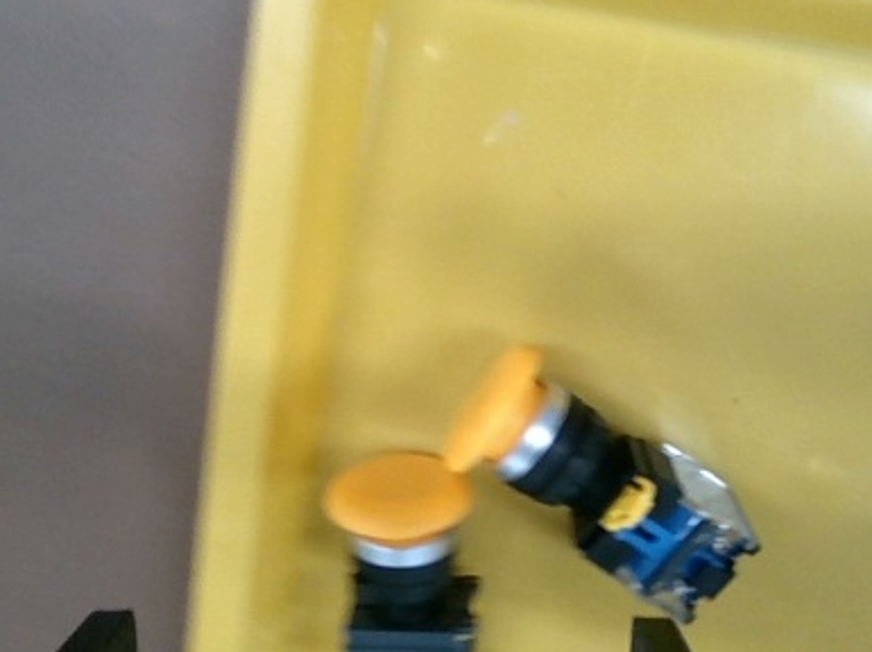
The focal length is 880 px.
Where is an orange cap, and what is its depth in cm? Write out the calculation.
Location: (506, 401)
Opposite edges: (456, 469), (540, 357)
Apparent size = √((540 - 456)² + (469 - 357)²) = 140 px
Real size ≈ 3.6 cm
Distance = focal length · real size / apparent size = 880 · 3.6 / 140 = 22.6 cm
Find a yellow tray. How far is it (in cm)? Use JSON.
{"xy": [809, 191], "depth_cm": 22.7}
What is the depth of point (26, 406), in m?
0.263
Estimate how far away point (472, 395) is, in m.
0.249
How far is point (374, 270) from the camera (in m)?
0.242
